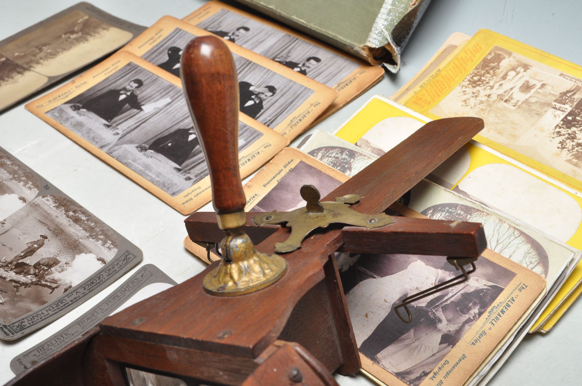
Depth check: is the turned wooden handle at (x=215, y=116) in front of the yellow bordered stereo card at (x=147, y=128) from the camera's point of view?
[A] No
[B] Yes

B

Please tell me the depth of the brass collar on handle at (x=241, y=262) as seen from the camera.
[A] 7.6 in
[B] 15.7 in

B

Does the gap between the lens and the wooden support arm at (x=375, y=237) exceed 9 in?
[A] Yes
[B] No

A

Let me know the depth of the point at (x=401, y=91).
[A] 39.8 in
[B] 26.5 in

B

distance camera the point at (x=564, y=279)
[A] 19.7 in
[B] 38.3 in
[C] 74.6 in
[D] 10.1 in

A

